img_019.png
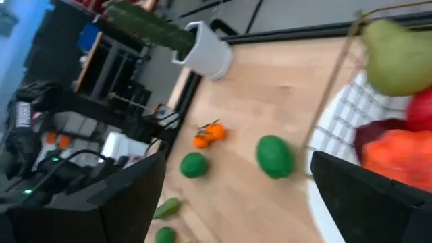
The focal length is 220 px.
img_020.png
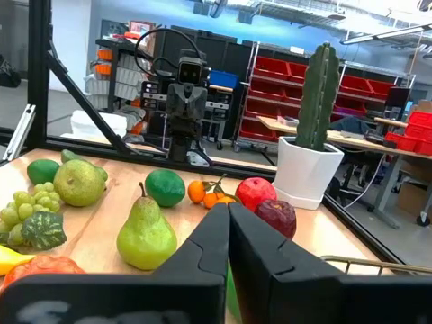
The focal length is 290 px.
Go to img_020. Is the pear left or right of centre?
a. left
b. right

a

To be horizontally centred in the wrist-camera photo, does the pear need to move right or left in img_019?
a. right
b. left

b

